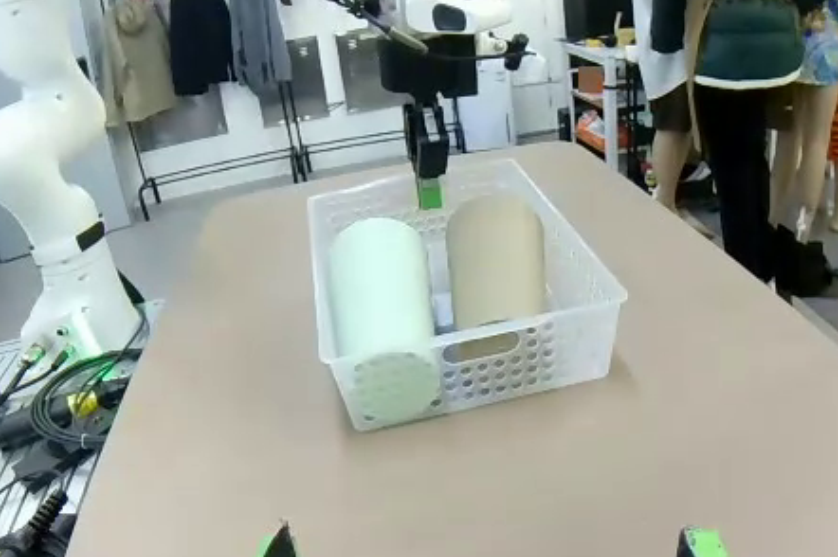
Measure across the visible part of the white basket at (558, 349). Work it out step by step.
True size ≈ 20.9 cm
Edges: (317, 319), (594, 254)
Size in pixels = √((594 − 317)² + (319 − 254)²) = 285 px
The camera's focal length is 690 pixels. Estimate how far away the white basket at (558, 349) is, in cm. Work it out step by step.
Depth = focal length × true size / size in pixels = 690 × 20.9 / 285 = 50.6 cm
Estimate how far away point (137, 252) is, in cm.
323.7
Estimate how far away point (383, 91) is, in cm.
370.2
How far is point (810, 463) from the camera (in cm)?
39.8
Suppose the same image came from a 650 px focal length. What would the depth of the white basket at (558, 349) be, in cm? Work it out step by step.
Depth = focal length × true size / size in pixels = 650 × 20.9 / 285 = 47.7 cm
